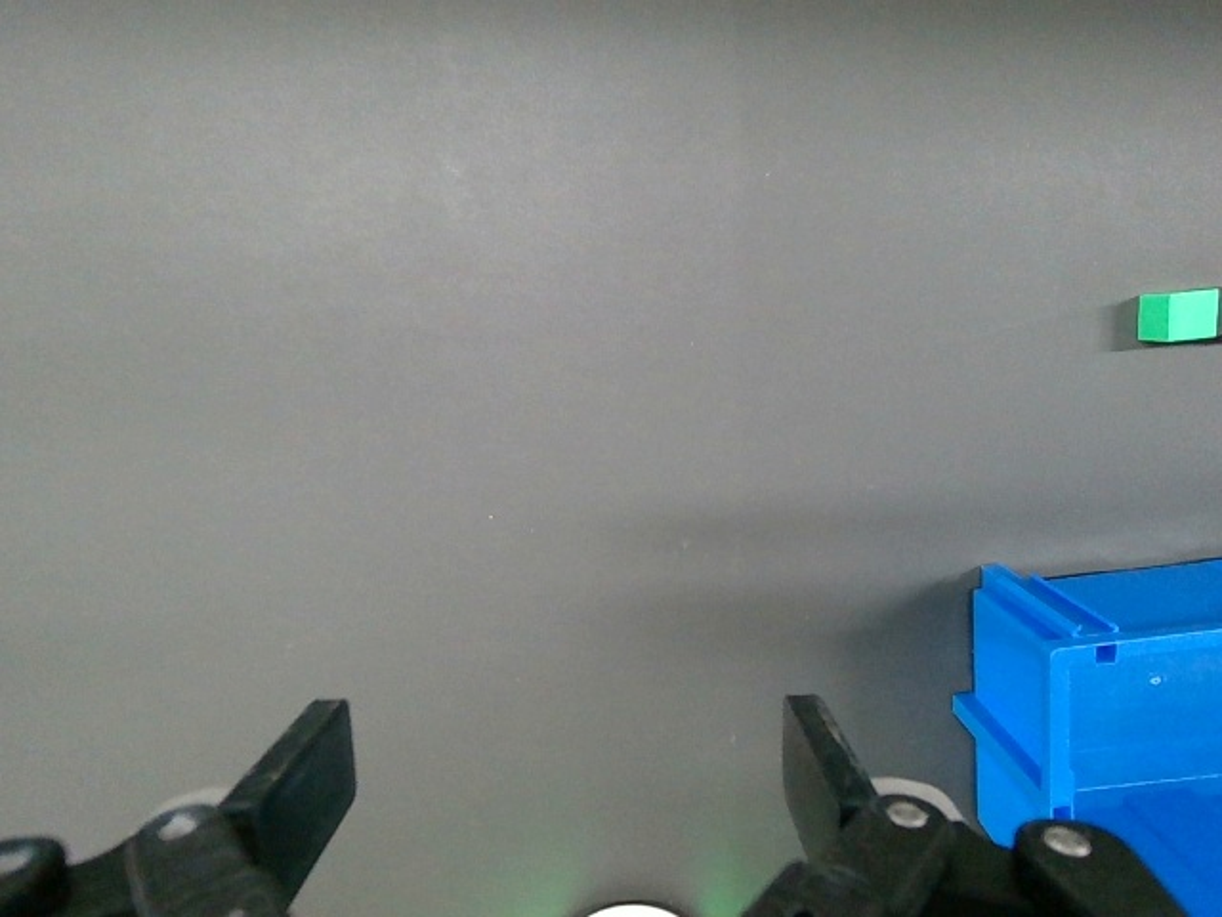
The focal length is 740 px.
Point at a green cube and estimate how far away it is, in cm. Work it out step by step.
Location: (1169, 316)
Edges: (1177, 293), (1181, 341)
Size in the image = √((1181 − 1177)² + (341 − 293)²) = 48 px
True size ≈ 3.5 cm
Depth = focal length × true size / size in the image = 740 × 3.5 / 48 = 54.0 cm
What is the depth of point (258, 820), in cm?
11.5
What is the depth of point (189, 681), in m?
0.625
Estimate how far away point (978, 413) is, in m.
0.584
